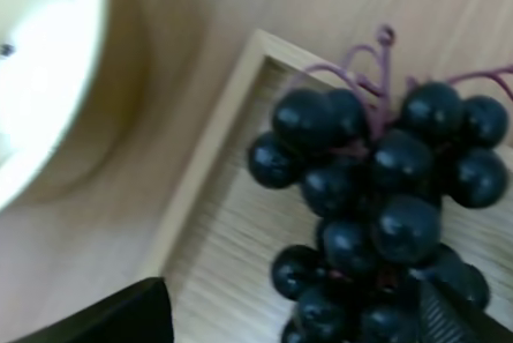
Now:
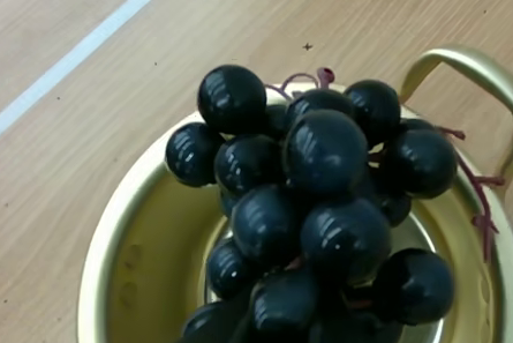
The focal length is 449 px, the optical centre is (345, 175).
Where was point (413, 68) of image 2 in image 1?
out of view
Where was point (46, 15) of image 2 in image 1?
out of view
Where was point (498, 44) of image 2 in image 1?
out of view
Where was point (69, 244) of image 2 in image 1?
out of view
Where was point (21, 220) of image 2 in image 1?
out of view
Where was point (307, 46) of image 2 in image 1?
out of view
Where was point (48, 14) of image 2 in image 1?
out of view
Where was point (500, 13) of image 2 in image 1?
out of view
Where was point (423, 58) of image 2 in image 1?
out of view
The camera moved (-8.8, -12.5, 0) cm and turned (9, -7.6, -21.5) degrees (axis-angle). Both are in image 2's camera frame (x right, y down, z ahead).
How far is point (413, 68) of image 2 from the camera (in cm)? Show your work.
Same point in image 1: out of view, so can't triangulate
Depth by eye ≈ 16.3 cm
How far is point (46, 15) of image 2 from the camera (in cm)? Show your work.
Same point in image 1: out of view, so can't triangulate
Depth by eye ≈ 28.8 cm
